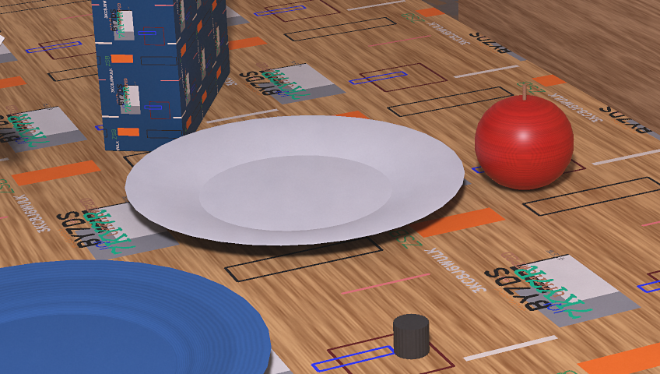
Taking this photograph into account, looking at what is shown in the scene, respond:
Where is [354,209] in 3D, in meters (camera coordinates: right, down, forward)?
(0.016, 0.015, 1.120)

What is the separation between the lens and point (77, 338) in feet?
3.179

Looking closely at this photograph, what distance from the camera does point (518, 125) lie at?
3.665 feet

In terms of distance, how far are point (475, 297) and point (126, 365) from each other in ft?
0.682

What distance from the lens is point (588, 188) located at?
3.765ft

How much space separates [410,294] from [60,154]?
1.113 ft

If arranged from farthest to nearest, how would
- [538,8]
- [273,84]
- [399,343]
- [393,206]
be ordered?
1. [538,8]
2. [273,84]
3. [393,206]
4. [399,343]

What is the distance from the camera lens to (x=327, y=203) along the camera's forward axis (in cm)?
113.0

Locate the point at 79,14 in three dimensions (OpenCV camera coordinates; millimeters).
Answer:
(-223, -153, 1553)

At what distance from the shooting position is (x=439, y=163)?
1.162 metres

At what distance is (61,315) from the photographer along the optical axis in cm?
99.6

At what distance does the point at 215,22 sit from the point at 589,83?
457 millimetres

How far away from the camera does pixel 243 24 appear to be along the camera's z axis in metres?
1.508

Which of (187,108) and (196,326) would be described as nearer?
(196,326)

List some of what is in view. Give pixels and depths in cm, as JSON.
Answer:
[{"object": "plate", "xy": [294, 180], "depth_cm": 116.9}]

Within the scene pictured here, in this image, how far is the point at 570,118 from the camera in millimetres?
1268

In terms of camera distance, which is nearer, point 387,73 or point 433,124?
point 433,124

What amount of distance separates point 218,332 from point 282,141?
0.953 ft
